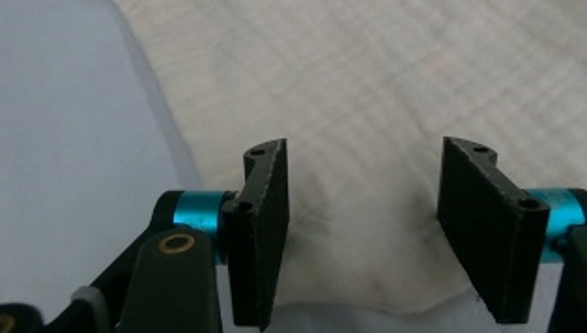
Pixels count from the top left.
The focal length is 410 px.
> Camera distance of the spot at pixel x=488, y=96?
11.8 cm
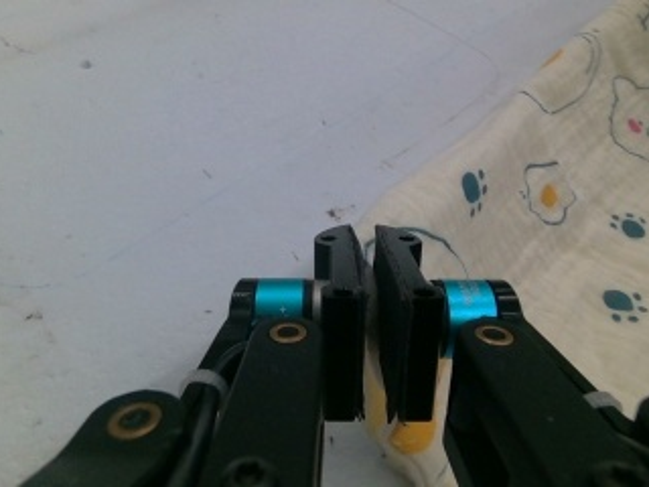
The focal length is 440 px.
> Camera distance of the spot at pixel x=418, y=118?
23.1 cm
